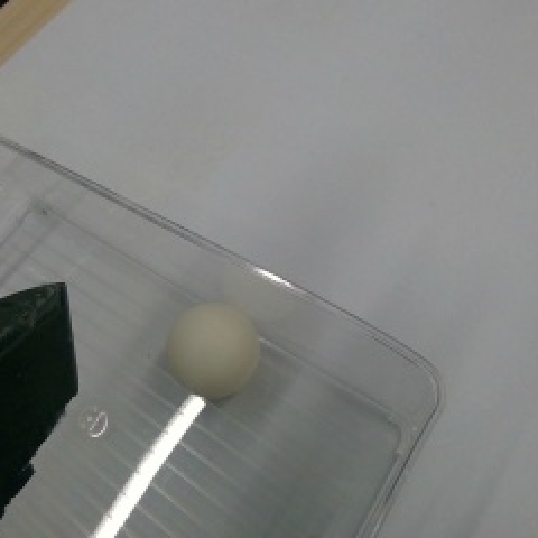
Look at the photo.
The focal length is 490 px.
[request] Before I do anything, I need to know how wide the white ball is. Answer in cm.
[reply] 4 centimetres
